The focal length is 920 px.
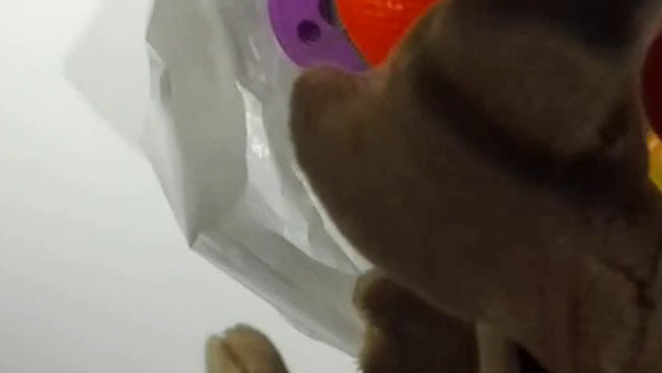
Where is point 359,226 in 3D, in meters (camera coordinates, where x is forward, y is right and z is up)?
(0.142, 0.005, -0.006)

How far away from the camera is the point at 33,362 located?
56.3 cm

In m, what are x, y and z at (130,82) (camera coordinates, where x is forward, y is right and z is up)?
(0.431, -0.089, 0.046)

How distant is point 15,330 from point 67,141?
0.151m

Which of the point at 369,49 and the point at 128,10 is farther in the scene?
the point at 128,10

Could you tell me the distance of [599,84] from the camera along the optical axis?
0.125 meters

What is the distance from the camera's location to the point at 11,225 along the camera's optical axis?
1.682 feet

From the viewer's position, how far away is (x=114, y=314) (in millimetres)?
513

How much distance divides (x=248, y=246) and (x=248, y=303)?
15.0cm

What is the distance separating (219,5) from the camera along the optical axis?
0.317 meters

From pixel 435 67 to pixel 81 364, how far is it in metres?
0.462

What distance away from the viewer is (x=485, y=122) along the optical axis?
0.130m

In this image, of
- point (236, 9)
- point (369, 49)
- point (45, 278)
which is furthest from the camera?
point (45, 278)

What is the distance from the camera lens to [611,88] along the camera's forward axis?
0.125 metres

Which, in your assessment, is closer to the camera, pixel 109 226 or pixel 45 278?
pixel 109 226

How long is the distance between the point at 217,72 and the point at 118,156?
0.152 m

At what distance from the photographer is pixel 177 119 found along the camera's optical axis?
0.987 ft

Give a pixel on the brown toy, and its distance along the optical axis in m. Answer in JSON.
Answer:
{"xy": [526, 196], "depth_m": 0.131}
